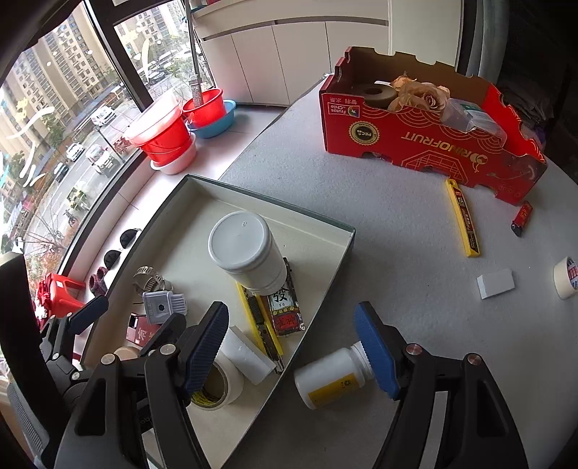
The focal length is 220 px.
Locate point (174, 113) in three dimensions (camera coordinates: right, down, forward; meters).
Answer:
(-0.612, -0.698, 0.893)

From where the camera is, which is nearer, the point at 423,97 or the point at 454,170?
the point at 454,170

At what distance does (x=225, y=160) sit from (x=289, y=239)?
1.087m

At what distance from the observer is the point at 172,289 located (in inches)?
8.16

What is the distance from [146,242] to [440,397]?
0.337 metres

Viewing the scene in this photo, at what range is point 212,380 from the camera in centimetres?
16.1

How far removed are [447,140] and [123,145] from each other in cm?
160.0

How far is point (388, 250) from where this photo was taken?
0.196m

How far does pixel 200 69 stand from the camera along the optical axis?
0.968m

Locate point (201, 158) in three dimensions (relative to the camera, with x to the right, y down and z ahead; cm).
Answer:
(-53.8, -52.7, 117.8)

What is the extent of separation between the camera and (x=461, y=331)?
14.7 centimetres

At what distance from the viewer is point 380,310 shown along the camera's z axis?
17.3 centimetres

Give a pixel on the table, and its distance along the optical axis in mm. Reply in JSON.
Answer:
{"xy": [379, 231], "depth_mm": 206}

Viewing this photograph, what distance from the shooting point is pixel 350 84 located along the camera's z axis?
0.965 ft

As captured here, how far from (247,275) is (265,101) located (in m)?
1.453

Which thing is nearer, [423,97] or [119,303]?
[119,303]

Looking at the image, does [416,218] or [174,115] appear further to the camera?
[174,115]

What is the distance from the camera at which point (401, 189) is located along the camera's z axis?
22.4 cm
